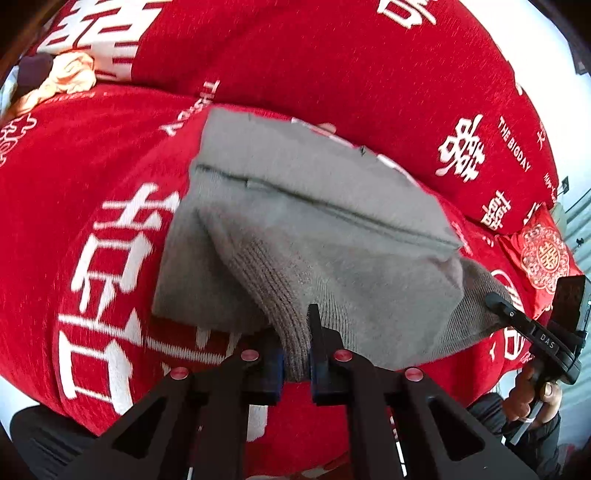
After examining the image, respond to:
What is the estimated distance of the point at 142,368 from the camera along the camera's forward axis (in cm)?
11.2

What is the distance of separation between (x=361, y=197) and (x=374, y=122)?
24.5cm

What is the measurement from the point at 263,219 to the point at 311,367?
5.70 inches

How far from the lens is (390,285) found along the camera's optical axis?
16.6cm

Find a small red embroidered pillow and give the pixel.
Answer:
(543,259)

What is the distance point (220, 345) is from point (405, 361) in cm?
14.9

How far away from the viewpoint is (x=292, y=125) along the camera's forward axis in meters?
0.35

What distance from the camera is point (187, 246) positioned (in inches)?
5.97

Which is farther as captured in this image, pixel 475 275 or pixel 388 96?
pixel 388 96

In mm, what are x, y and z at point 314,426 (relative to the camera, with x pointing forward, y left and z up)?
(142, -13, -138)

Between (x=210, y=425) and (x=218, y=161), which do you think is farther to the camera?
(x=218, y=161)

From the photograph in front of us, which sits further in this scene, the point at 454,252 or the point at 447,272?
the point at 454,252

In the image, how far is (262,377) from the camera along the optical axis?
0.232 feet

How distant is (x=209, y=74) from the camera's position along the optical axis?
302mm

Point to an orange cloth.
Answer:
(70, 78)

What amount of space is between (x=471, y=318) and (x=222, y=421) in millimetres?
241

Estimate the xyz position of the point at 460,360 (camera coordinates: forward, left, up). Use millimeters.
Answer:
(230, -225, -150)

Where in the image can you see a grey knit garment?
[318, 229]

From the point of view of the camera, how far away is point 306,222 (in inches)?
8.60

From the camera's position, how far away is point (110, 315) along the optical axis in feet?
0.39
